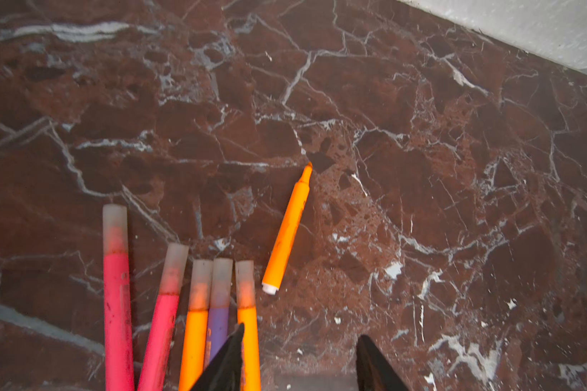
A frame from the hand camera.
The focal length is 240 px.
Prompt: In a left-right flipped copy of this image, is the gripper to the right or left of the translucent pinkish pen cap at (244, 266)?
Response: left

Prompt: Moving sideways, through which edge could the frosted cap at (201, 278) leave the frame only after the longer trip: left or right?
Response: right

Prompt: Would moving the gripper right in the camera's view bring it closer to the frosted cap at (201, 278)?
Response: no

